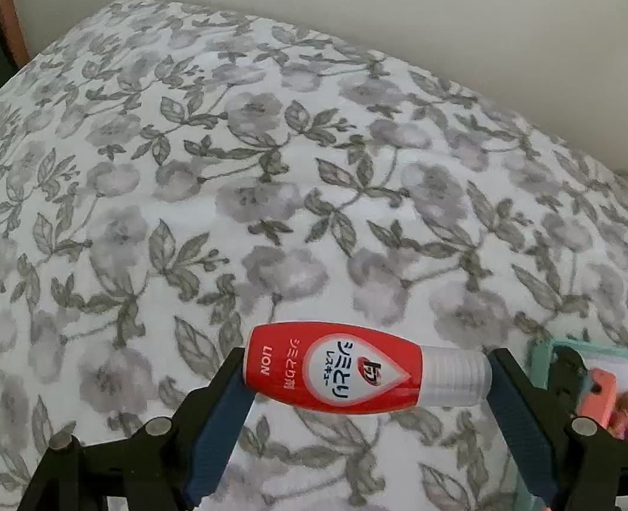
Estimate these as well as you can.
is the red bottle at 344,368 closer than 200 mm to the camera Yes
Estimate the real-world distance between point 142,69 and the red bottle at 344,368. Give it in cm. Around 48.9 cm
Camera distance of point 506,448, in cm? Around 22.8 cm
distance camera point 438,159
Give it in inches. Around 13.8 in
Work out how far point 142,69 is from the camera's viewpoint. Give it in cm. Around 41.3 cm
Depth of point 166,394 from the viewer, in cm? Around 24.3 cm
